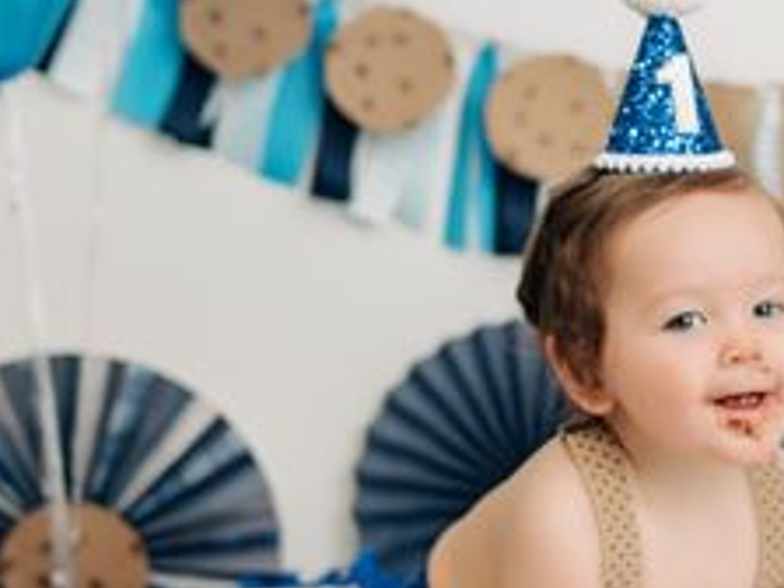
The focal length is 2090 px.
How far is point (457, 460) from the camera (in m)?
1.70
